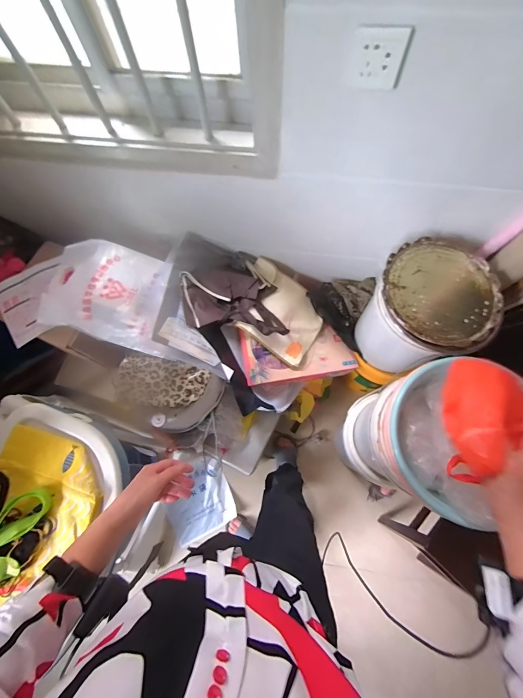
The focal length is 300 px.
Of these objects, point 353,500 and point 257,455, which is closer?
point 257,455

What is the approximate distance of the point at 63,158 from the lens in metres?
0.902

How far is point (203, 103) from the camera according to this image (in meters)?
0.678

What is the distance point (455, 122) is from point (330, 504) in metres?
1.397

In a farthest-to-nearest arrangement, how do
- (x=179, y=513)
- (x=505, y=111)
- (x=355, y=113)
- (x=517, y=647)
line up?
(x=179, y=513) → (x=355, y=113) → (x=505, y=111) → (x=517, y=647)

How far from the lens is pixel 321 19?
0.711 metres

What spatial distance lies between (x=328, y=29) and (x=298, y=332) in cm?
78.0

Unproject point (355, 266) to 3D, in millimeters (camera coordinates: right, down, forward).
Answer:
(360, -314, 1148)

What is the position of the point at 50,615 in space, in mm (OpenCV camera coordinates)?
(-255, 322, 365)

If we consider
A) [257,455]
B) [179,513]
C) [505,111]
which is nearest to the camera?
[505,111]

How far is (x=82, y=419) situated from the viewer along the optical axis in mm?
678

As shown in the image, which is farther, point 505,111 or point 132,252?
point 132,252

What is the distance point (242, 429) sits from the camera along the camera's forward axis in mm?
1087

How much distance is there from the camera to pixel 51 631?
36.3 centimetres

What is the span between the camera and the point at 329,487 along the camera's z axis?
134.0 cm

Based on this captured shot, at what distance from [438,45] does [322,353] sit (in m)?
0.838

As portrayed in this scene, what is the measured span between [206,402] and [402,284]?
26.64 inches

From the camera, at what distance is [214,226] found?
3.728 ft

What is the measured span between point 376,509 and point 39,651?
1.228 meters

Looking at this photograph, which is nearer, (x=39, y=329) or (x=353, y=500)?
(x=39, y=329)

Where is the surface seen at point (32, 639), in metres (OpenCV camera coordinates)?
(-0.264, 0.334, 0.347)

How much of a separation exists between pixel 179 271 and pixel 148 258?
0.116 m

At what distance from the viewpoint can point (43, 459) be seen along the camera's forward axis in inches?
24.77
